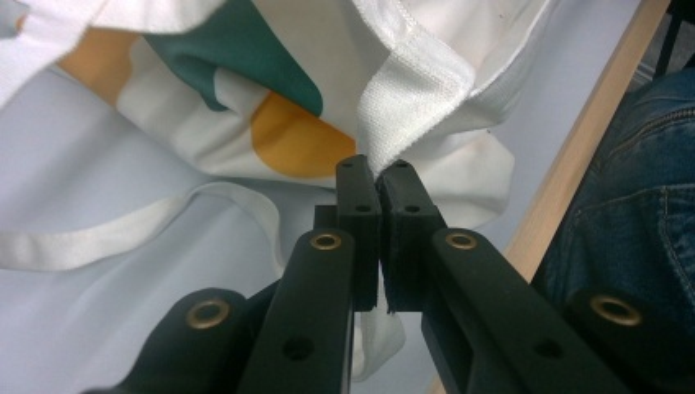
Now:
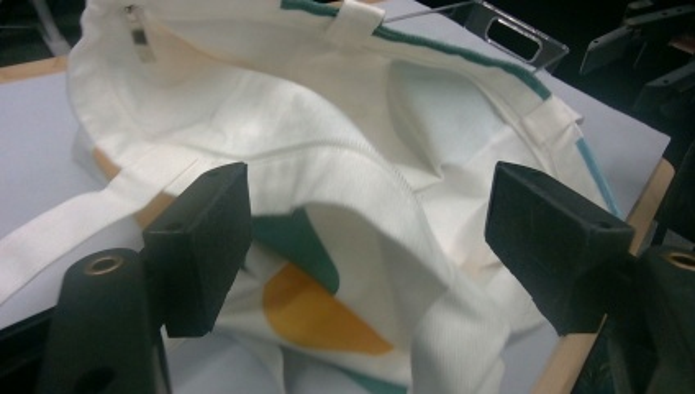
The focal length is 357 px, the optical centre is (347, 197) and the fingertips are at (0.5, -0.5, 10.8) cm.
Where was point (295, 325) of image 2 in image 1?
[291, 159]
